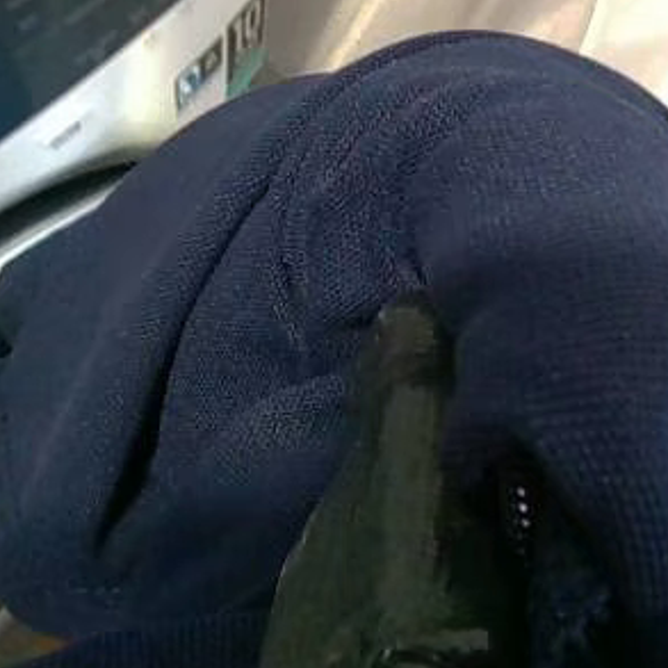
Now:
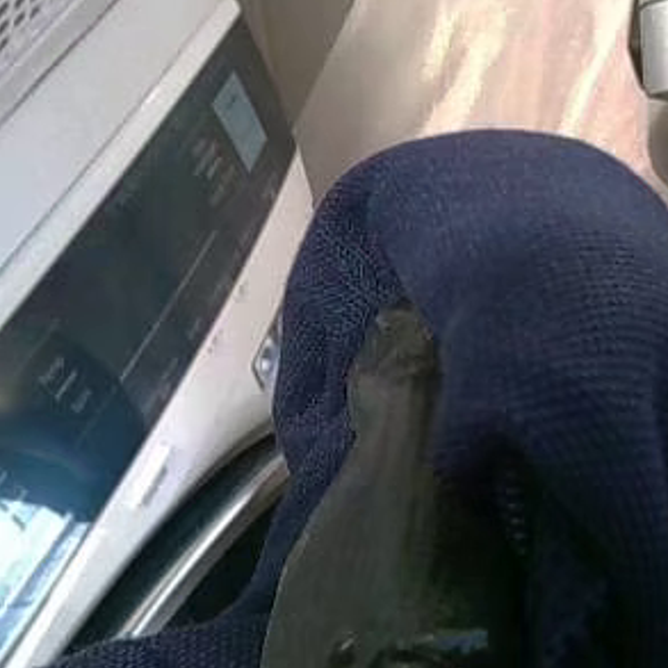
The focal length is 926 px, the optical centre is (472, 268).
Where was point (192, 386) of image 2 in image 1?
[119, 67]
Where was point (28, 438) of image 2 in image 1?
out of view
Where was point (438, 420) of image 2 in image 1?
on the gripper
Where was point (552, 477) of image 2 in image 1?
on the gripper
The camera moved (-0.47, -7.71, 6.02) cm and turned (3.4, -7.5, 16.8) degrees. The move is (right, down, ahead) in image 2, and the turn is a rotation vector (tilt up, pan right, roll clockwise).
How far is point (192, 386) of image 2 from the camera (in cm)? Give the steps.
In image 1: (119, 67)
Lens distortion: small
Corrected for the turn = (119, 67) rotated by (-3.4, 7.5, -16.8) degrees = (220, 218)
Disparity in y = 218 - 386 = -168 px
Pixels from centre = 218 - 268 = -50 px
Depth = (focal length * move down - pixels from centre * move ahead) / disparity = (926 * (-7.71) - (-50) * 6.02) / (-168) = (-7139.46 - (-301)) / (-168) = -6838.46 / (-168) = 40.7 cm
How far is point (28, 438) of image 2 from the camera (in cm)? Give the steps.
In image 1: out of view, so can't triangulate
Depth ~ 32.0 cm
